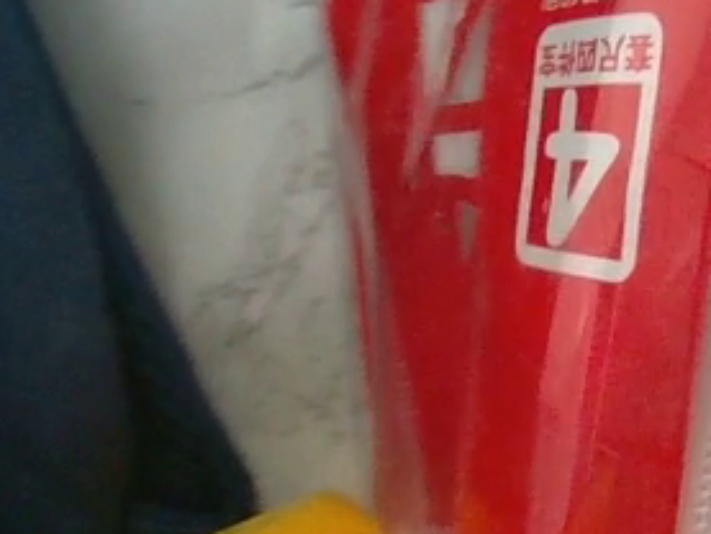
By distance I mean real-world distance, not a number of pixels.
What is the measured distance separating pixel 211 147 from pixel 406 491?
6.8 centimetres

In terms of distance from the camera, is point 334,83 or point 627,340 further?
point 334,83

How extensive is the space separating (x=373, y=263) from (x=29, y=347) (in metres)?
0.057

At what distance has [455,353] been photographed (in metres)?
0.117

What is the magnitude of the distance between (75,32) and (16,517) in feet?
0.277

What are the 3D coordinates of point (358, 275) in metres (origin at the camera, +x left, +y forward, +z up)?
(-0.001, 0.148, -0.002)

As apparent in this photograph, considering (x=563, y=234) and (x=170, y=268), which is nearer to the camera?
(x=563, y=234)

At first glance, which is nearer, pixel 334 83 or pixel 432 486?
pixel 432 486

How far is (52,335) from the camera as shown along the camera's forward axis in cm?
16.0

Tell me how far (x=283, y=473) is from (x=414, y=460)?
4.8 centimetres

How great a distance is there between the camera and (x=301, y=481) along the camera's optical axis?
6.59 inches

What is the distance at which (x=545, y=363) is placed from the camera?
0.104 meters

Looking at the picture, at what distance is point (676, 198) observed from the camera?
0.097 meters

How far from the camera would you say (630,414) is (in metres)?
0.099

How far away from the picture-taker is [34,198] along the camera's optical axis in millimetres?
158

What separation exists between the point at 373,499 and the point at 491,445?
44 mm

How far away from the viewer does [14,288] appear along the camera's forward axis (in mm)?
157

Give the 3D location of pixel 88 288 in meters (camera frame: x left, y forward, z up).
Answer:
(0.042, 0.163, -0.004)

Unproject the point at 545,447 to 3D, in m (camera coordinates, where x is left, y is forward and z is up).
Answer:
(-0.020, 0.105, -0.019)

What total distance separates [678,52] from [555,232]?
0.81 inches

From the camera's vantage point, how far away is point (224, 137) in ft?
0.544

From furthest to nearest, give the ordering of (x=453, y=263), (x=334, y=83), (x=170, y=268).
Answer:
(x=170, y=268) > (x=334, y=83) > (x=453, y=263)

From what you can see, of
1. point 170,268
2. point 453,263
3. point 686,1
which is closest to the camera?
point 686,1
